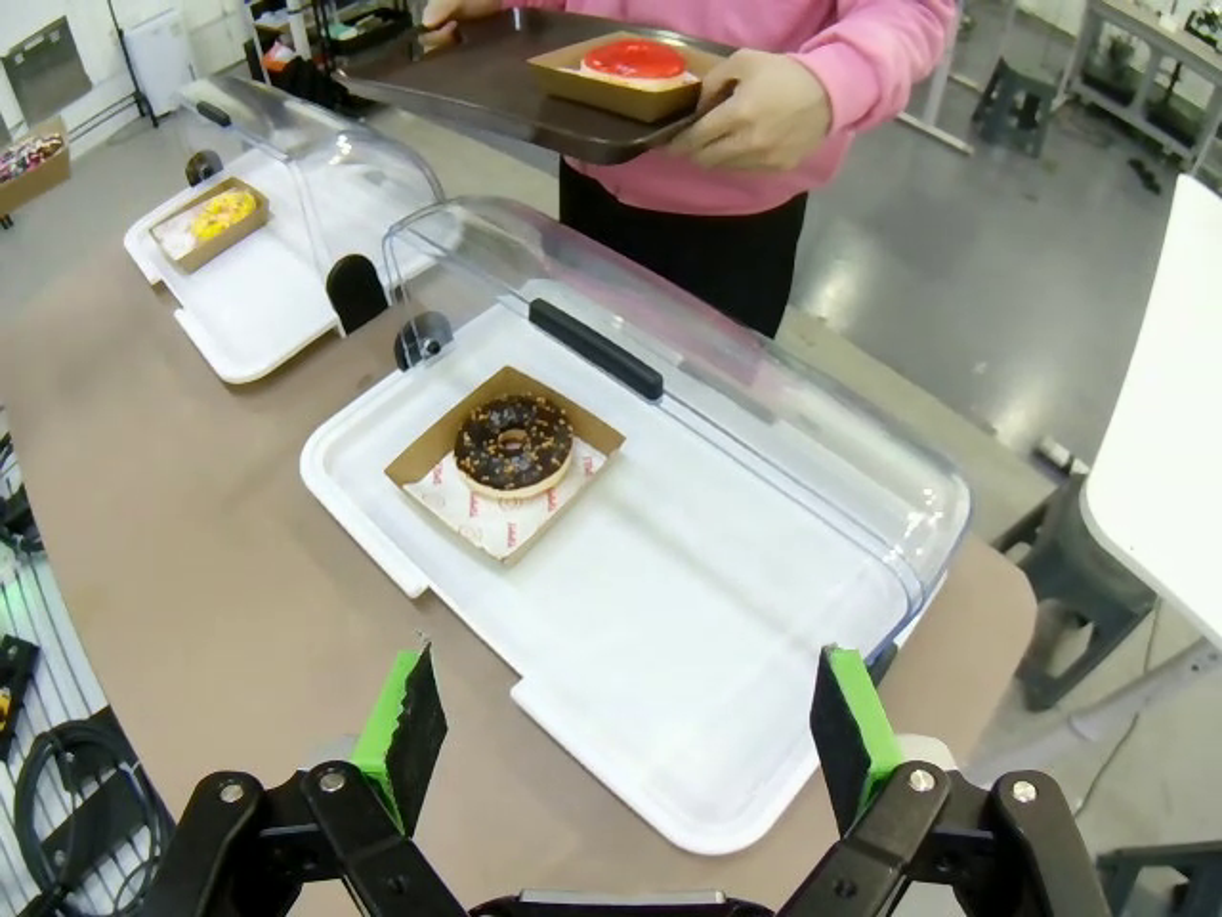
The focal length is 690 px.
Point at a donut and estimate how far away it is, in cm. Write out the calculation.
Pixel: (516, 440)
Opposite edges: (455, 447), (571, 447)
Span in the image = 571 - 455 = 116 px
Physical span: about 9.2 cm
Depth = focal length * physical span / span in the image = 690 * 9.2 / 116 = 54.7 cm
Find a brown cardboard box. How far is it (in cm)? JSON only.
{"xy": [417, 459], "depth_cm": 53.2}
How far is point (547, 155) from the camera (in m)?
2.344
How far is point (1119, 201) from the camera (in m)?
2.566
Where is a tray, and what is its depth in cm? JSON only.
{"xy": [694, 730], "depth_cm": 43.1}
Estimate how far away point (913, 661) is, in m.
0.463
